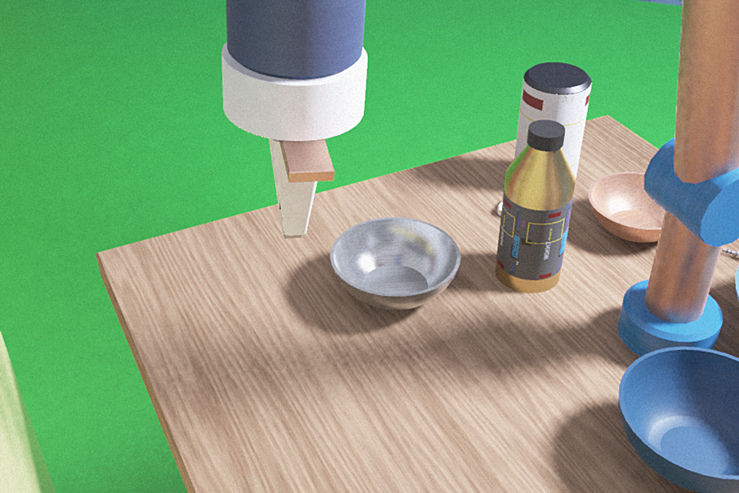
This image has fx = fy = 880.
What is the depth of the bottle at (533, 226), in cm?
79.4
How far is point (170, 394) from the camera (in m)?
0.689
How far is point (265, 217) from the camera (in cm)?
88.2
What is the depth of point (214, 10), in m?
3.599
